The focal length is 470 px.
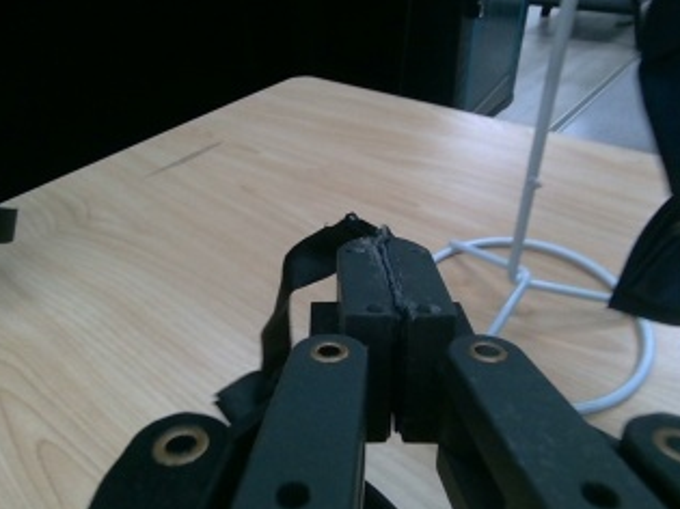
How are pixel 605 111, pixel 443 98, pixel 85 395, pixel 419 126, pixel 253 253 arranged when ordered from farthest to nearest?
pixel 605 111, pixel 443 98, pixel 419 126, pixel 253 253, pixel 85 395

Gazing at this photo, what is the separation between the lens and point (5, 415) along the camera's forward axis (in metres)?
0.242

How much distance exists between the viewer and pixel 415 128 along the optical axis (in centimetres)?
48.2

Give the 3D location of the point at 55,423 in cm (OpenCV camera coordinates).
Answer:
(-14.4, 8.6, 23.6)

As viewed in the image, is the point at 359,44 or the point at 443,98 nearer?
the point at 359,44

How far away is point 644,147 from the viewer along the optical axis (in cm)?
174.5

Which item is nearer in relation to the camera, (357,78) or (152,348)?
(152,348)

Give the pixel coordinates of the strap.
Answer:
(290, 279)

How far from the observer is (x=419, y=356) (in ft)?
0.256

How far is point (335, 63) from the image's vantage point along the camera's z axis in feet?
4.669

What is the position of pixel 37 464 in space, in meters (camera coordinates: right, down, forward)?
(-0.142, 0.099, 0.220)

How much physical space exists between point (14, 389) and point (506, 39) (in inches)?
75.03

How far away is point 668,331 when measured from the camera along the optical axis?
25.8 cm

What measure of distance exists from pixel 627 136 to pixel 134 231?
1987 mm

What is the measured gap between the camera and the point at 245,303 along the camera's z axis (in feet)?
0.974

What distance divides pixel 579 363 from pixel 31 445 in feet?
0.916

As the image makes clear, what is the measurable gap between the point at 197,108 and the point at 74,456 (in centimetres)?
118.2

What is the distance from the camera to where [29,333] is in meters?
0.287
